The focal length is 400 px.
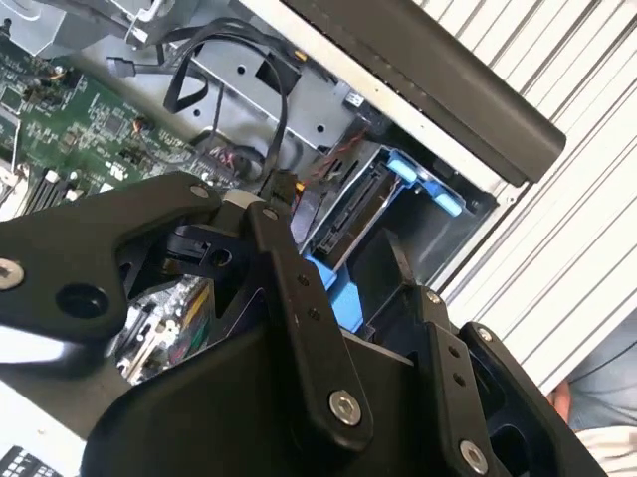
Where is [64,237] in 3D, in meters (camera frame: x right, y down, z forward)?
(-0.046, 0.000, 0.071)

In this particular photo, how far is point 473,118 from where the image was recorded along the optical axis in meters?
0.19

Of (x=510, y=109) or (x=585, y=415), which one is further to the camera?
(x=585, y=415)

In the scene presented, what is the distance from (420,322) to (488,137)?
0.12 metres

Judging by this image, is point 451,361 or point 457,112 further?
point 457,112

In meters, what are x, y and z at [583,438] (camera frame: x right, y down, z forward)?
(0.437, 0.331, 0.641)

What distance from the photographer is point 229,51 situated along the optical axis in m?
0.24

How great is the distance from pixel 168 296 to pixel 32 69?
0.705 feet

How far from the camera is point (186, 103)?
29.0cm

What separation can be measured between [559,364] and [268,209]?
455 millimetres

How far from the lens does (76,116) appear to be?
1.047ft

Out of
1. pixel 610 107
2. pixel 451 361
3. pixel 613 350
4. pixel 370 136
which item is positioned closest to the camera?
pixel 451 361

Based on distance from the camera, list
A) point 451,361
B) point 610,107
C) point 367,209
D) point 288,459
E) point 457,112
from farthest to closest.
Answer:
1. point 610,107
2. point 367,209
3. point 457,112
4. point 451,361
5. point 288,459

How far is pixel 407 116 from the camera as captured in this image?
0.618 feet

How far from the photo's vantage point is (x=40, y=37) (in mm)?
230

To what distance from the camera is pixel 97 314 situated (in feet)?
0.21

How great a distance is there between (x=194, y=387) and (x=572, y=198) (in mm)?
420

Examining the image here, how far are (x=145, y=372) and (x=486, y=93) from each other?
14.81 inches

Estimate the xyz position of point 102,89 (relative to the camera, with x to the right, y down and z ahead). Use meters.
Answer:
(-0.174, -0.120, 0.315)

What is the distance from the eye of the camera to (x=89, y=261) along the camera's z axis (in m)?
0.07

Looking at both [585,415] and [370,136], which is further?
[585,415]

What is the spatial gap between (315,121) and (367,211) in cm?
7.6

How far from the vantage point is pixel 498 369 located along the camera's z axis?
104 millimetres
